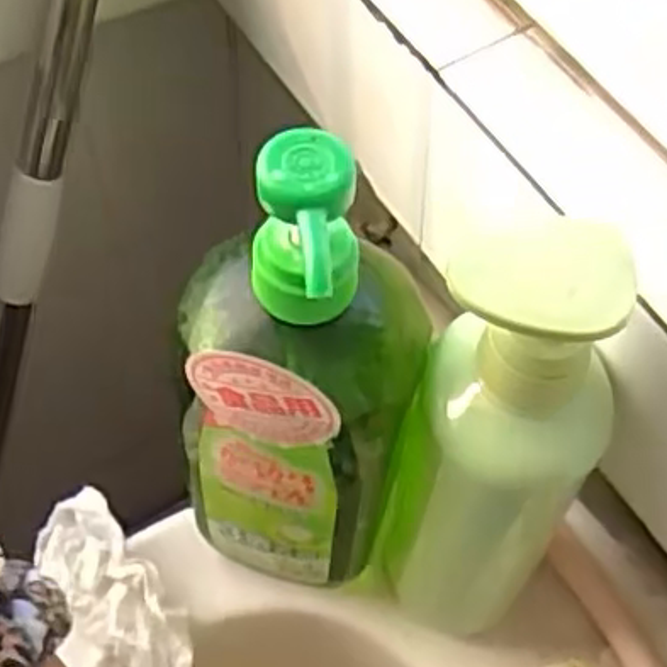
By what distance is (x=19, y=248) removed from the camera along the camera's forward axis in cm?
63.5

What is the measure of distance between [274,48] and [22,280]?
0.22 m

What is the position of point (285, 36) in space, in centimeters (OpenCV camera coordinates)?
(-2.4, -14.7, 52.9)

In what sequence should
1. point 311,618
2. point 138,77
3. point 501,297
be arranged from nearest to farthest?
point 501,297 → point 311,618 → point 138,77

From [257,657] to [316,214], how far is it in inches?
12.66

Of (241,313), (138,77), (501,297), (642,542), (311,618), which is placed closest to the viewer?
(501,297)

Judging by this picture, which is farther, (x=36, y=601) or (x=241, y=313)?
(x=241, y=313)

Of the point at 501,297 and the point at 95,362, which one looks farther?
the point at 95,362

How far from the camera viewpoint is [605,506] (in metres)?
0.46

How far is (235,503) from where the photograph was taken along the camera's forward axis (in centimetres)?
45.2

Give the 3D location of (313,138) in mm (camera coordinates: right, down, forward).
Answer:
(-6, -58, 315)

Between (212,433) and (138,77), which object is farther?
(138,77)

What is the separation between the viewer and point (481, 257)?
33.1 centimetres

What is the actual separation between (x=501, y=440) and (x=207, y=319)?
0.11 meters

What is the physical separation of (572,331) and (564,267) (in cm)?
2.3

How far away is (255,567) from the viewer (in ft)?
1.72

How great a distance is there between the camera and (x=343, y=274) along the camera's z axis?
1.134 feet

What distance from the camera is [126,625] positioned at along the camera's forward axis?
0.51 m

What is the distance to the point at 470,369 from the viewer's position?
376mm

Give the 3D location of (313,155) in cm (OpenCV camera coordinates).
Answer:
(-0.6, -5.2, 31.3)

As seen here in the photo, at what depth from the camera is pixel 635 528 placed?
45.2 cm

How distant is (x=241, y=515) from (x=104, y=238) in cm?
44.6

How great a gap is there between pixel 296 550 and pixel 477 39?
0.24 m
